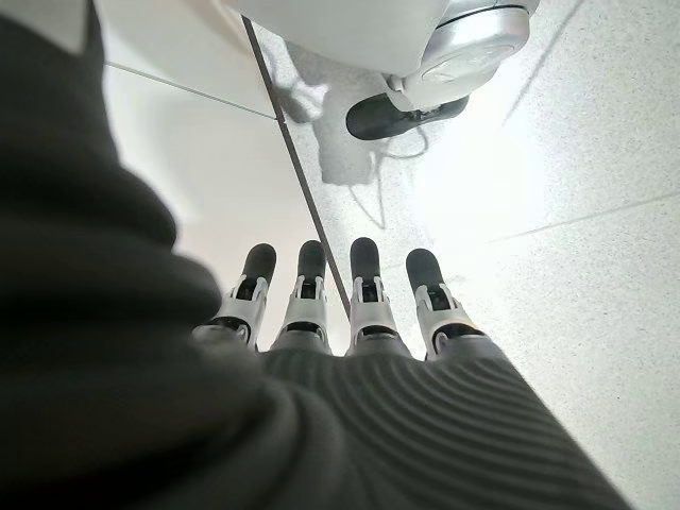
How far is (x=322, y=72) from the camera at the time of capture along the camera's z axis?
532 millimetres

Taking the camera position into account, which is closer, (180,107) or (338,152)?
(180,107)

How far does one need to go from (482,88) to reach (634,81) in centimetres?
18.7

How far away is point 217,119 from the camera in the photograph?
347mm

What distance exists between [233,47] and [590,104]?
0.498 m

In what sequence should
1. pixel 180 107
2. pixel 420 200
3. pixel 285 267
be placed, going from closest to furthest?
pixel 180 107, pixel 285 267, pixel 420 200

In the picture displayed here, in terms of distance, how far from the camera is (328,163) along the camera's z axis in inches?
22.10

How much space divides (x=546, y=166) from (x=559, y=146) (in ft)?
0.102

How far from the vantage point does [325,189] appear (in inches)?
22.52

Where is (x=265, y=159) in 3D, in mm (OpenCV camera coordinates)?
(-65, -131, 426)

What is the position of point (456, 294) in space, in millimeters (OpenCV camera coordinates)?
(252, 66, 560)

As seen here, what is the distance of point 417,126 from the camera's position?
0.514 metres

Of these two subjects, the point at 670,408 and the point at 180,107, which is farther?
the point at 670,408

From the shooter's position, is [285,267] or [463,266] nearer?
[285,267]

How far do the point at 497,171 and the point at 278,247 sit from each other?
0.368 m

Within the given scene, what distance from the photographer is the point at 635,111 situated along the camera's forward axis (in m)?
0.419

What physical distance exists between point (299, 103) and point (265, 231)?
0.294m

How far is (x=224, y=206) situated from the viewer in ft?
1.052

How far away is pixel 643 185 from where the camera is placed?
17.31 inches

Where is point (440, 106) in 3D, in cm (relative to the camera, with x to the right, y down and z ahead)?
(19.1, -22.6, 47.7)

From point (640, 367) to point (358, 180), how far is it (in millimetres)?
540

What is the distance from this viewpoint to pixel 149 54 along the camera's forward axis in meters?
0.278

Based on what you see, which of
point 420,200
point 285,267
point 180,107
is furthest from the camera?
point 420,200
